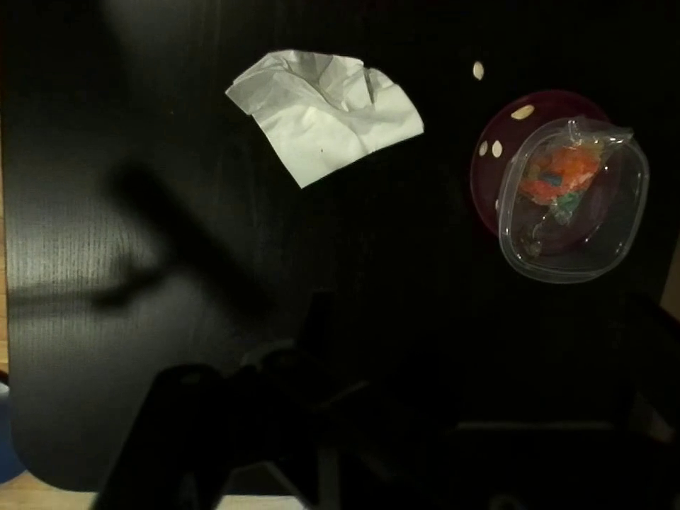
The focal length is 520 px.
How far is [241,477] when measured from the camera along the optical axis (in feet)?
2.293

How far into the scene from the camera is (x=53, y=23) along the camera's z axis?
0.539 metres

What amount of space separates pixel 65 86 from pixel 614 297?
2.265 ft

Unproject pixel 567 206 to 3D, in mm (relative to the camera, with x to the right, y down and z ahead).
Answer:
(254, -54, 566)

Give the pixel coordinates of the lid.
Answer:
(492, 185)

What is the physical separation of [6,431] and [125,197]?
115.3cm

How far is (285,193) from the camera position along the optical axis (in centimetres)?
59.8

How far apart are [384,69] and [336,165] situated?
0.387 feet

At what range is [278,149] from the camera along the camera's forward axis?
579mm

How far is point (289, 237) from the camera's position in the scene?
2.006 feet

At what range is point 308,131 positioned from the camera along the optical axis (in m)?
0.576

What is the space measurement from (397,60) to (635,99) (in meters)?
0.288

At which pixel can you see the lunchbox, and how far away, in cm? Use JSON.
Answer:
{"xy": [601, 224], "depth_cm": 59.8}

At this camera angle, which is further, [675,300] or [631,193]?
[675,300]

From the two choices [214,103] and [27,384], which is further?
[27,384]

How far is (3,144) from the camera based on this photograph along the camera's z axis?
0.567 m

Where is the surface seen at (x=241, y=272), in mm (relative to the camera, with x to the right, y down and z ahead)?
(-114, 20, 619)

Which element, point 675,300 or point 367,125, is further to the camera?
point 675,300

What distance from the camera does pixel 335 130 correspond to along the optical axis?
57.7 cm
